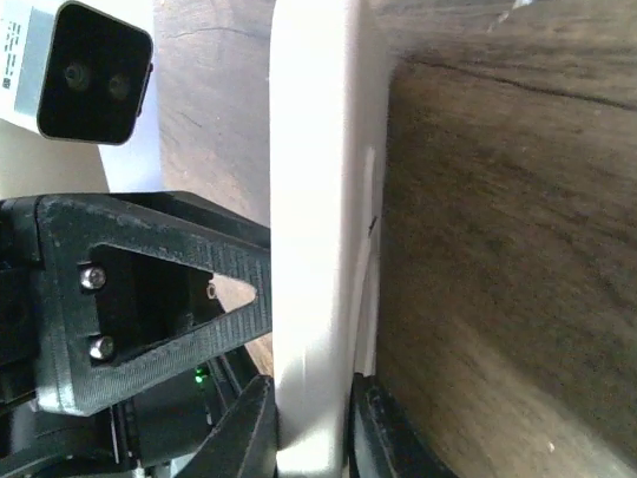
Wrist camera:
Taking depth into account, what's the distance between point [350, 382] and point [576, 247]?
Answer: 4.9cm
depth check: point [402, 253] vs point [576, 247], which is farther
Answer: point [402, 253]
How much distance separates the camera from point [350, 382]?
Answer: 8.5cm
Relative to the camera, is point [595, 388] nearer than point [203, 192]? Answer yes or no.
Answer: yes
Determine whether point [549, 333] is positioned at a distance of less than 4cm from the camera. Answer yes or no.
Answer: no
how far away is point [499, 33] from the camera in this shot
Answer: 9.5cm
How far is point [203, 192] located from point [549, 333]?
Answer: 29.3cm
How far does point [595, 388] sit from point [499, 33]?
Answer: 7.2cm
